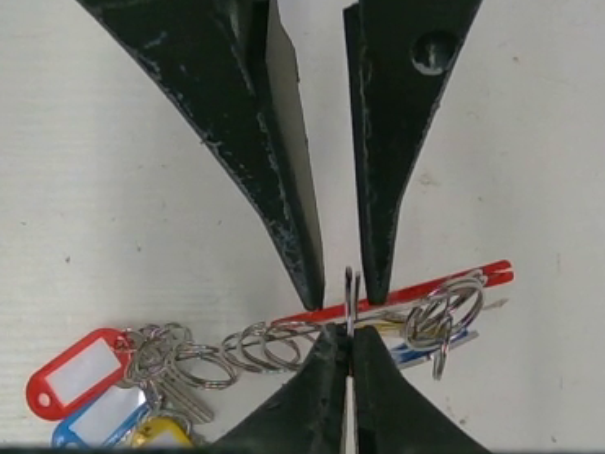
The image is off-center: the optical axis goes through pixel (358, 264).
the fingertips are the origin. camera axes are x right, y down, z forward. where is the yellow-tagged key, in centimeters? Answer: (-8.0, 5.2, 11.3)
hey, could you tell me where the red tag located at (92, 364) is compared to the gripper's fingertips? i'd like x, y, z in centimeters, with the camera's axes being x right, y down, z forward. Answer: (-10.8, 2.4, 11.2)
